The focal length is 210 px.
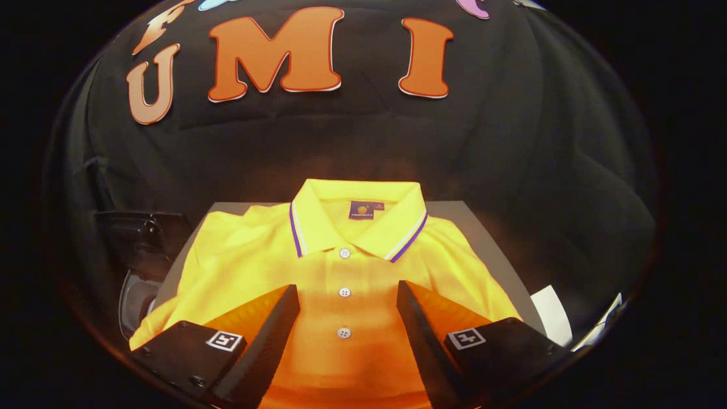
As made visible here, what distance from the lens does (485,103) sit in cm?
59.4

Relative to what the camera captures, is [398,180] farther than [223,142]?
Yes

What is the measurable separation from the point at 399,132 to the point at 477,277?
1.817ft

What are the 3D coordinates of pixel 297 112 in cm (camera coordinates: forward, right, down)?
(52.8, -18.1, -29.5)

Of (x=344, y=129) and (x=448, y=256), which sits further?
(x=344, y=129)

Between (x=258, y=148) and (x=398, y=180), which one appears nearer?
(x=258, y=148)

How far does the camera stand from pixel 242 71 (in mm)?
412

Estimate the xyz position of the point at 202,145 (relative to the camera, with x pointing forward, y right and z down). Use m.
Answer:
(0.523, -0.514, -0.221)

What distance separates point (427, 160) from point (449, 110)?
214 millimetres

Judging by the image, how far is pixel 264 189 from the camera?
0.662 meters

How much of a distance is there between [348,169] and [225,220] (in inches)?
18.51

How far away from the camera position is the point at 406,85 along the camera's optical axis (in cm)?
53.0

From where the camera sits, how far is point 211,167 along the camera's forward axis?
0.575 m

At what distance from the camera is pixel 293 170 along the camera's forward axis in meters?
0.638

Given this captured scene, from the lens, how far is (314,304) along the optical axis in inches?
5.81

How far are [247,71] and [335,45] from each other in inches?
10.09

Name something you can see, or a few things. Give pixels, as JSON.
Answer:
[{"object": "grey board", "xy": [486, 234]}, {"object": "folded yellow polo shirt", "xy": [344, 267]}]

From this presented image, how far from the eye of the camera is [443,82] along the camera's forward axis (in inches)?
21.07
